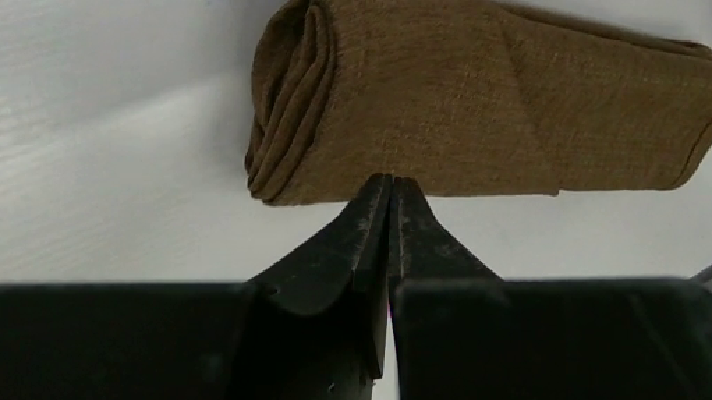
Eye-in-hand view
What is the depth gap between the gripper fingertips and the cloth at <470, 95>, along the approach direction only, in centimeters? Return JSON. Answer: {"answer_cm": 5.9}
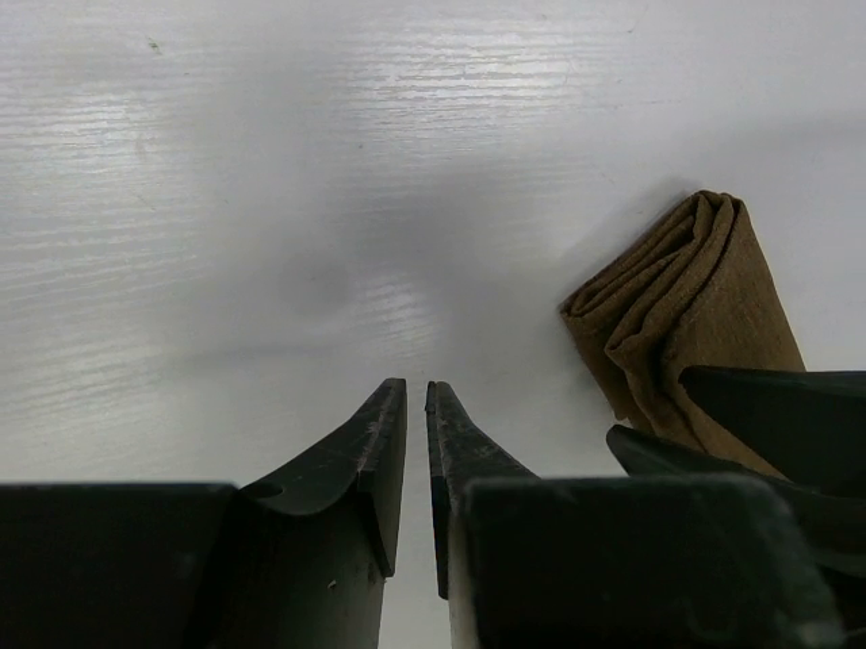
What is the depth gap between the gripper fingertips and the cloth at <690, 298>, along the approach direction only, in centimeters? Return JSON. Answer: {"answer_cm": 5.8}
